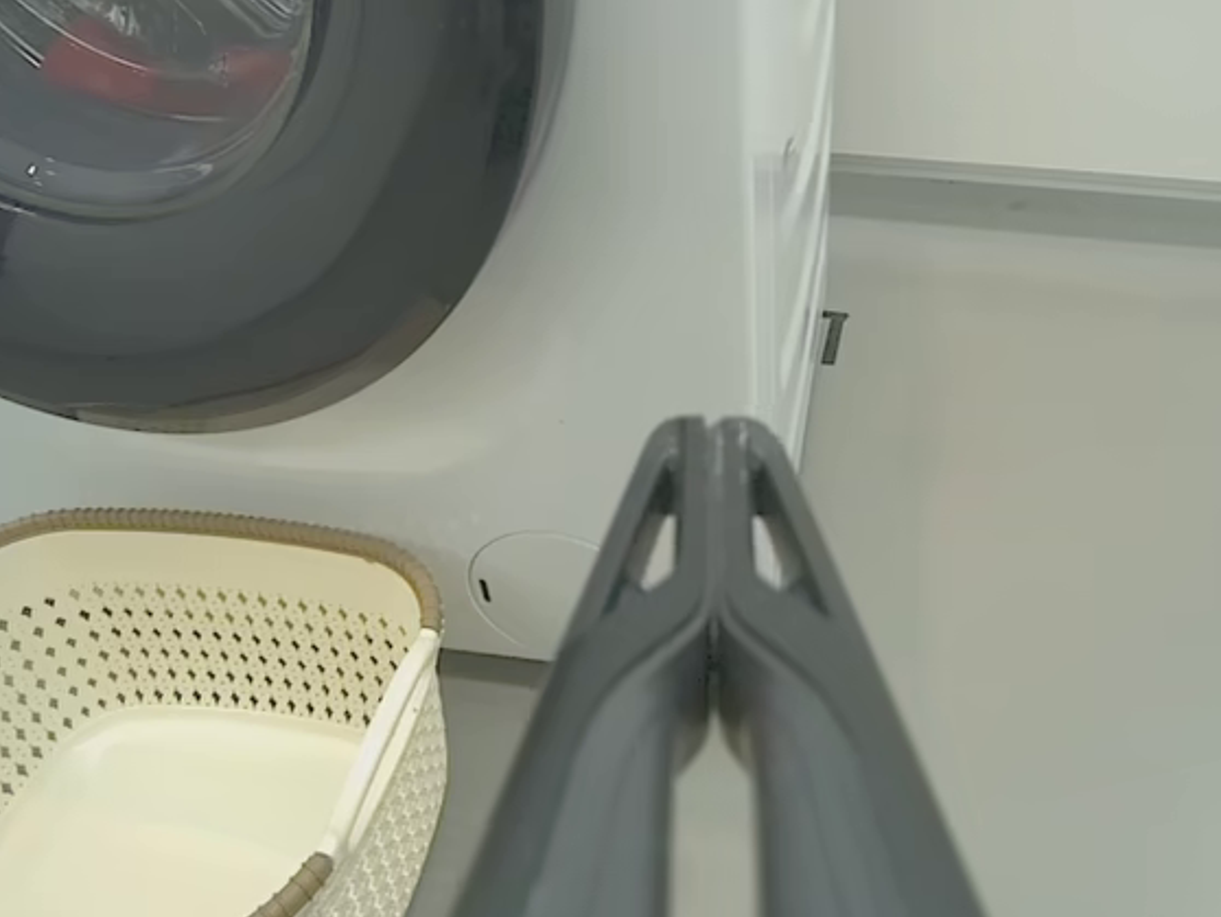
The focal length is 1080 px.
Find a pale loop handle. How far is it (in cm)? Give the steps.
Pixel: (401, 705)
Edges: (331, 860), (434, 632)
Span in pixels = √((434 - 331)² + (860 - 632)²) = 250 px
Real span ≈ 9.7 cm
Depth = focal length · real span / span in pixels = 1080 · 9.7 / 250 = 41.9 cm
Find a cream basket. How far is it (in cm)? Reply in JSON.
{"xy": [101, 815], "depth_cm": 56.5}
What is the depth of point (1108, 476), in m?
0.75
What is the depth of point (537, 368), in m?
0.47
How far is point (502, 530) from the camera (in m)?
0.54
